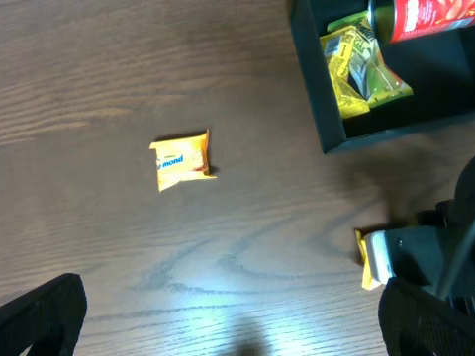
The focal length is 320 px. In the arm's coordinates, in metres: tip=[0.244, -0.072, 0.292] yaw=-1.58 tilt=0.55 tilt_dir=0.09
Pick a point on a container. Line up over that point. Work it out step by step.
Container: pixel (463, 65)
Going straight down, the gripper lands at: (243, 227)
Error right in the image ~ 0.267 m
Error up in the image ~ 0.200 m
Image right, in the arm's axes = (cos(yaw), sin(yaw)) = (cos(-1.58), sin(-1.58)) = (-0.009, -1.000)
Image up, in the arm's axes = (-sin(yaw), cos(yaw)) = (1.000, -0.009)
Move = error right * image right + error up * image up = 0.267 * (-0.009, -1.000) + 0.200 * (1.000, -0.009) = (0.198, -0.269) m
Goal = tip + move = (0.244, -0.072) + (0.198, -0.269) = (0.442, -0.341) m
Distance to move = sqrt(0.198**2 + (-0.269)**2) = 0.334 m
Lined up already (within 0.02 m)? 0.334 >= 0.02, so no
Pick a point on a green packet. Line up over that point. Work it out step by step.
Green packet: pixel (382, 87)
Going straight down, the gripper lands at: (243, 227)
Error right in the image ~ 0.157 m
Error up in the image ~ 0.162 m
Image right, in the arm's axes = (cos(yaw), sin(yaw)) = (cos(-1.58), sin(-1.58)) = (-0.009, -1.000)
Image up, in the arm's axes = (-sin(yaw), cos(yaw)) = (1.000, -0.009)
Move = error right * image right + error up * image up = 0.157 * (-0.009, -1.000) + 0.162 * (1.000, -0.009) = (0.161, -0.158) m
Goal = tip + move = (0.244, -0.072) + (0.161, -0.158) = (0.405, -0.230) m
Distance to move = sqrt(0.161**2 + (-0.158)**2) = 0.226 m
Lined up already (within 0.02 m)? 0.226 >= 0.02, so no
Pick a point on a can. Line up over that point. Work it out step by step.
Can: pixel (404, 20)
Going straight down, the gripper lands at: (243, 227)
Error right in the image ~ 0.169 m
Error up in the image ~ 0.225 m
Image right, in the arm's axes = (cos(yaw), sin(yaw)) = (cos(-1.58), sin(-1.58)) = (-0.009, -1.000)
Image up, in the arm's axes = (-sin(yaw), cos(yaw)) = (1.000, -0.009)
Move = error right * image right + error up * image up = 0.169 * (-0.009, -1.000) + 0.225 * (1.000, -0.009) = (0.223, -0.171) m
Goal = tip + move = (0.244, -0.072) + (0.223, -0.171) = (0.467, -0.243) m
Distance to move = sqrt(0.223**2 + (-0.171)**2) = 0.281 m
Lined up already (within 0.02 m)? 0.281 >= 0.02, so no
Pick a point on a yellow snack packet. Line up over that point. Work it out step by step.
Yellow snack packet: pixel (182, 152)
Going straight down, the gripper lands at: (243, 227)
Error right in the image ~ -0.072 m
Error up in the image ~ 0.088 m
Image right, in the arm's axes = (cos(yaw), sin(yaw)) = (cos(-1.58), sin(-1.58)) = (-0.009, -1.000)
Image up, in the arm's axes = (-sin(yaw), cos(yaw)) = (1.000, -0.009)
Move = error right * image right + error up * image up = -0.072 * (-0.009, -1.000) + 0.088 * (1.000, -0.009) = (0.089, 0.071) m
Goal = tip + move = (0.244, -0.072) + (0.089, 0.071) = (0.333, -0.001) m
Distance to move = sqrt(0.089**2 + 0.071**2) = 0.114 m
Lined up already (within 0.02 m)? 0.114 >= 0.02, so no
